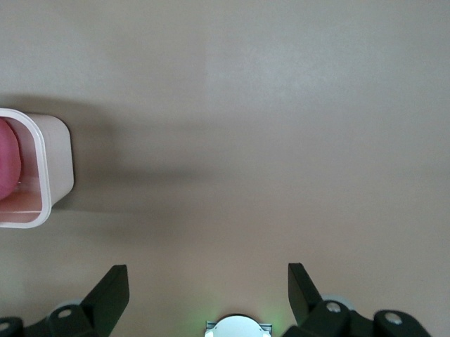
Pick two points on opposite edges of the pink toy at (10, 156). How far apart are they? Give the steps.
Physical size ~ 14.3 cm
Opposite edges: (10, 128), (10, 193)
Size in the image = 193 - 128 = 65 px
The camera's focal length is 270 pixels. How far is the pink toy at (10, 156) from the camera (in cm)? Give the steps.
Distance = focal length * physical size / size in the image = 270 * 14.3 / 65 = 59.4 cm
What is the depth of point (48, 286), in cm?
75.7
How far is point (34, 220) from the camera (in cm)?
53.7
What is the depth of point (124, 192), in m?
0.672
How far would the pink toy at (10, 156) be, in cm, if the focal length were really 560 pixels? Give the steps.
Distance = focal length * physical size / size in the image = 560 * 14.3 / 65 = 123.2 cm
